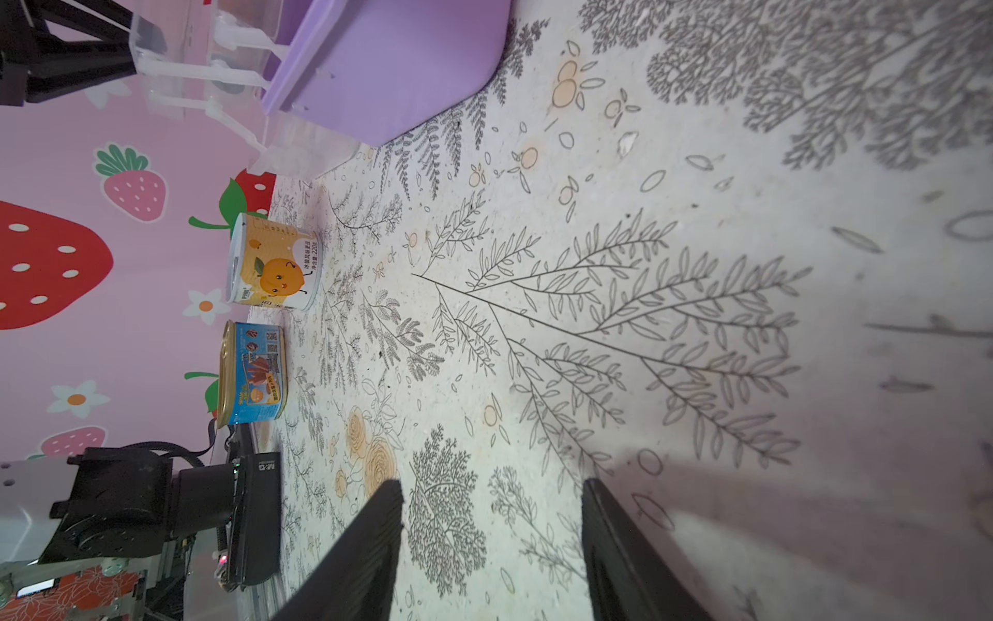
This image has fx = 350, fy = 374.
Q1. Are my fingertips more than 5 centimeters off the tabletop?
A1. nope

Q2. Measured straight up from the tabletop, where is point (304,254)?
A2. It's 1.6 centimeters up.

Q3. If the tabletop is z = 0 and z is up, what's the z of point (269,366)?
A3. Its height is 1.6 centimeters.

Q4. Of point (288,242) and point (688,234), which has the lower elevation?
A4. It's point (688,234).

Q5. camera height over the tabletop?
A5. The camera is at 9.9 centimeters.

